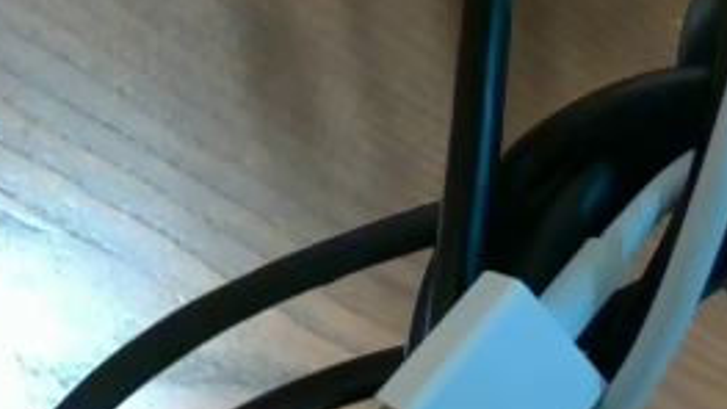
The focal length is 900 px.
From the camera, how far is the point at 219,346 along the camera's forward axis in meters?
0.243

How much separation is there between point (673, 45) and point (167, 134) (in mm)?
139

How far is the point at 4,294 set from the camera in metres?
0.230

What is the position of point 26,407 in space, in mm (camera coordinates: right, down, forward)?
(-86, 52, 238)

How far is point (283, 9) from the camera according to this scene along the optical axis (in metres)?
0.225

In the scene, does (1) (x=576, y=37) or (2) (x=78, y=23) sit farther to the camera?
(1) (x=576, y=37)

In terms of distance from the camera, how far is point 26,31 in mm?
216

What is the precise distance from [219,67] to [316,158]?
1.31 inches

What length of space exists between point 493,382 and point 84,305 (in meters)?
0.176

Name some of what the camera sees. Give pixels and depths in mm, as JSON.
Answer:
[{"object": "white USB plug", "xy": [487, 385], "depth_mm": 79}]

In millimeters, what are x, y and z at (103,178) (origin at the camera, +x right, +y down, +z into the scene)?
(-63, -6, 227)

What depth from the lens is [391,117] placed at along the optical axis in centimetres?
23.7

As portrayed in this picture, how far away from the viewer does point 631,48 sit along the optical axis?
244 millimetres

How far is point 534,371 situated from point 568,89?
17.6 cm

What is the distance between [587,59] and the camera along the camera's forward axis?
0.796 ft

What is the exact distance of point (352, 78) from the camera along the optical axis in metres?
0.232
